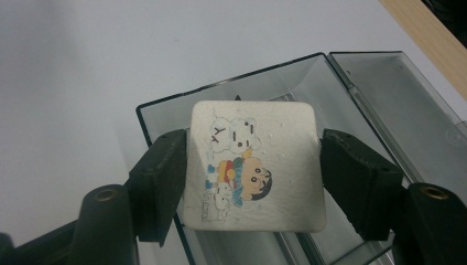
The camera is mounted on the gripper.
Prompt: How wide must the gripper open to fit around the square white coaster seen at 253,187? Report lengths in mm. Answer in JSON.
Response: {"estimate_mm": 49}

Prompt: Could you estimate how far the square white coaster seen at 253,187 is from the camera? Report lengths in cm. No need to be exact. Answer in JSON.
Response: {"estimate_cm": 9}

